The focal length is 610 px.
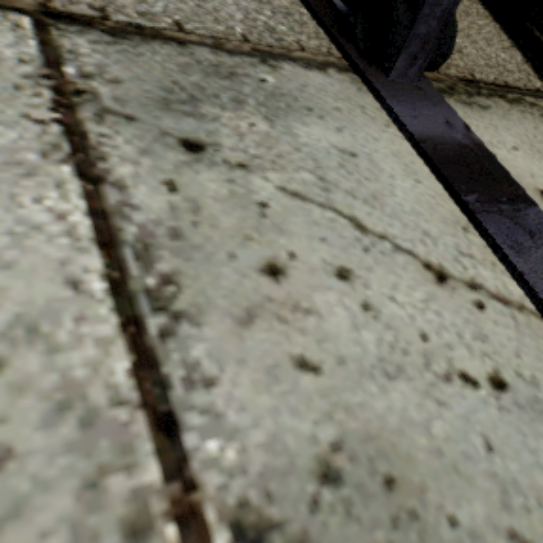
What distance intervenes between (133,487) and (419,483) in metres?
0.70

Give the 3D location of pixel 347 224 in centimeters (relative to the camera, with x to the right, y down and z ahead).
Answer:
(29, -18, 224)

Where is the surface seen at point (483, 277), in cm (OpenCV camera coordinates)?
(84, 2, 227)

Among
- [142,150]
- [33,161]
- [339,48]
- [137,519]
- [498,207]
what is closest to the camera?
[137,519]

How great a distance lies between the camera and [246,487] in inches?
57.6

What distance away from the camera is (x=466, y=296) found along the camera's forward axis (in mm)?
2163

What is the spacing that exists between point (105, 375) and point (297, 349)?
0.51 m

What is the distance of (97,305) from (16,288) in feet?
0.62

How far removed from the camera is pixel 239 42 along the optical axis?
2959 mm

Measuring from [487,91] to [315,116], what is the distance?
5.20 ft

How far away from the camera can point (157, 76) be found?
2516mm

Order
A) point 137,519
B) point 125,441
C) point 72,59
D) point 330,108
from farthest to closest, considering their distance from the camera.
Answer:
point 330,108 → point 72,59 → point 125,441 → point 137,519

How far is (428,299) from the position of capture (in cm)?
209

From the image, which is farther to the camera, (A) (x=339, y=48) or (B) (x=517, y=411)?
(A) (x=339, y=48)

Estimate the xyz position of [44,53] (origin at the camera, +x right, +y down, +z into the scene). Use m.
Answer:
(-0.81, -0.82, 2.38)

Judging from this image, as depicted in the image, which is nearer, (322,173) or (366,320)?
(366,320)

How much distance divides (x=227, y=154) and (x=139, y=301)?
794mm

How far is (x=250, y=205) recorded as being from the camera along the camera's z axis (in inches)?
84.4

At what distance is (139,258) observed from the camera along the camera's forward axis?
1.84m

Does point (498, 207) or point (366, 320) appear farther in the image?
point (498, 207)

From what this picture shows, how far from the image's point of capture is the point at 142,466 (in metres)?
1.44

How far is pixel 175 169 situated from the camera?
7.06ft

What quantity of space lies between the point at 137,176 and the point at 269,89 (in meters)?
0.94
